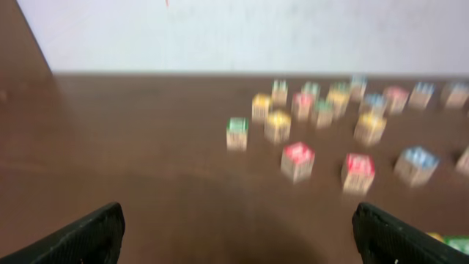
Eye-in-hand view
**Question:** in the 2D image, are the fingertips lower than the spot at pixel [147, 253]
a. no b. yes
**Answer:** a

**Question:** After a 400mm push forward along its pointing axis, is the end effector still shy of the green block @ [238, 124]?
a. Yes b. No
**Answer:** b

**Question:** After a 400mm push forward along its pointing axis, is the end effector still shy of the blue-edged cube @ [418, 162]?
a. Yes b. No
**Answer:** b

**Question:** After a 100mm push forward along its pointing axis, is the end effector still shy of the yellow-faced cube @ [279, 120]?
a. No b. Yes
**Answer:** b

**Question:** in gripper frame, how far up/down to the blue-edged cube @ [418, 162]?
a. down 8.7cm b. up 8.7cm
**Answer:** a

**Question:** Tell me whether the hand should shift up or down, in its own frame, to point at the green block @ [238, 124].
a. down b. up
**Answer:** a

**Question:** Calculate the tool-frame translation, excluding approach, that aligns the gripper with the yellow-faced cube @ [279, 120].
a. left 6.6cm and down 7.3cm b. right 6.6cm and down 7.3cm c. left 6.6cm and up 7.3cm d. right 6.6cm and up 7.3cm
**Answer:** b

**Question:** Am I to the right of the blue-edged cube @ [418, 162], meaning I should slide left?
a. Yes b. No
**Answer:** b

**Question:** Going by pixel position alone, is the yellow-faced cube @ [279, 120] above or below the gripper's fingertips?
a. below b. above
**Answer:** b

